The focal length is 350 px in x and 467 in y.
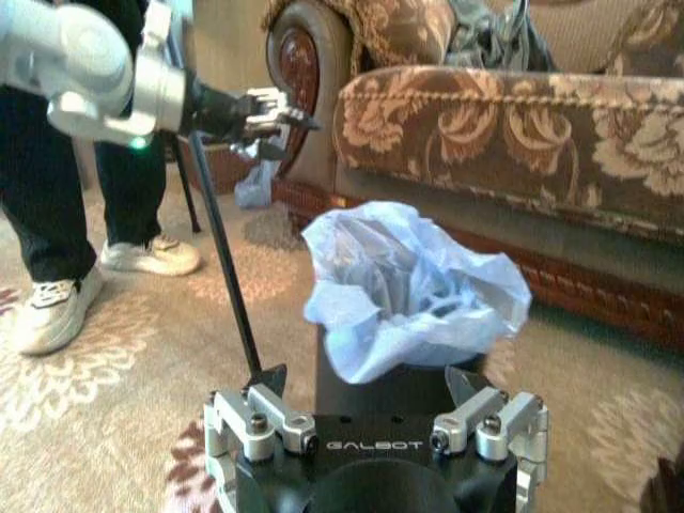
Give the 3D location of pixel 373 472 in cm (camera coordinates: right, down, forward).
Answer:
(0.9, 5.1, 11.4)

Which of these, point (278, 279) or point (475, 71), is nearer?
point (475, 71)

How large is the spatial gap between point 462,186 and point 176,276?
33.08 inches

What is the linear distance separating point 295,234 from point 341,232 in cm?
82.4

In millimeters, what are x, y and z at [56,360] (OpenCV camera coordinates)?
(-616, 154, 736)

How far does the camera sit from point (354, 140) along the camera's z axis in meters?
0.986

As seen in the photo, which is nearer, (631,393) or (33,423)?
(33,423)

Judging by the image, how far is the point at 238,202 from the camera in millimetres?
1548

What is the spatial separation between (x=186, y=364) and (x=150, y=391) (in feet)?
0.272

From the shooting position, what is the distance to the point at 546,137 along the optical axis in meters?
0.738

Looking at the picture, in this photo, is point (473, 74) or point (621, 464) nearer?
point (621, 464)

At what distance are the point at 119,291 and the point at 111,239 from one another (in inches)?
6.05

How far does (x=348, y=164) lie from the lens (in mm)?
1021

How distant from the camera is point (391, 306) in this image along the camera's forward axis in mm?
505

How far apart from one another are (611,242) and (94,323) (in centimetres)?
122.0

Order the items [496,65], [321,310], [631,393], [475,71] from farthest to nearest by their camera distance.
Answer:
[496,65], [475,71], [631,393], [321,310]

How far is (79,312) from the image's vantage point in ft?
2.688

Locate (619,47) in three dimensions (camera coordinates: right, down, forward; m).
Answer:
(0.883, -0.524, 1.111)

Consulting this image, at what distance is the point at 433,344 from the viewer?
336 mm

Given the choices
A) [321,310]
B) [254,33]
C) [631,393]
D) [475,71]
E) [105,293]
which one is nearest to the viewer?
[321,310]

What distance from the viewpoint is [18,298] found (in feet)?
3.009

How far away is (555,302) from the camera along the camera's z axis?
2.755 ft

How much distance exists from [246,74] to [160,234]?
84.66 inches
